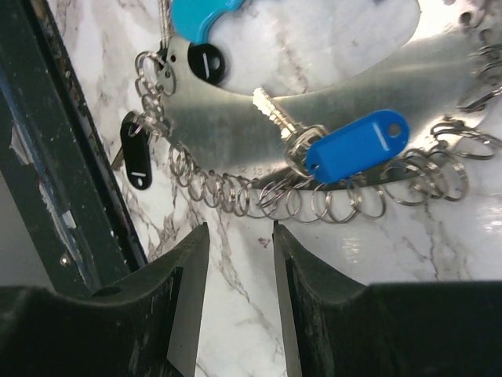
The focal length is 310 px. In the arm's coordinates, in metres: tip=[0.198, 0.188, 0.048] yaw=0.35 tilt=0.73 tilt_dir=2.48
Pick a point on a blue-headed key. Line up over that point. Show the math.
Blue-headed key: at (194, 16)
Spot straight below the gripper: (269, 208)
Offset right in the image ≈ -0.038 m
Offset up in the image ≈ 0.105 m
Image right, in the arm's axes = (cos(yaw), sin(yaw)) = (cos(0.35), sin(0.35)) = (0.939, 0.343)
Image up, in the arm's axes = (-sin(yaw), cos(yaw)) = (-0.343, 0.939)
Move = offset right × image right + offset up × image up = -0.038 × (0.939, 0.343) + 0.105 × (-0.343, 0.939) = (-0.072, 0.086) m
Target = tip + move = (0.198, 0.188) + (-0.072, 0.086) = (0.126, 0.274) m
Distance to move = √((-0.072)² + 0.086²) = 0.112 m
Lined up already (within 0.02 m)? 0.112 ≥ 0.02, so no
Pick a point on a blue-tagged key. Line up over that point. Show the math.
Blue-tagged key: at (375, 137)
Spot straight below the gripper: (269, 208)
Offset right in the image ≈ 0.055 m
Offset up in the image ≈ 0.044 m
Image right, in the arm's axes = (cos(yaw), sin(yaw)) = (cos(0.35), sin(0.35)) = (0.939, 0.343)
Image up, in the arm's axes = (-sin(yaw), cos(yaw)) = (-0.343, 0.939)
Move = offset right × image right + offset up × image up = 0.055 × (0.939, 0.343) + 0.044 × (-0.343, 0.939) = (0.037, 0.060) m
Target = tip + move = (0.198, 0.188) + (0.037, 0.060) = (0.235, 0.248) m
Distance to move = √(0.037² + 0.060²) = 0.070 m
Lined up already (within 0.02 m)? 0.070 ≥ 0.02, so no
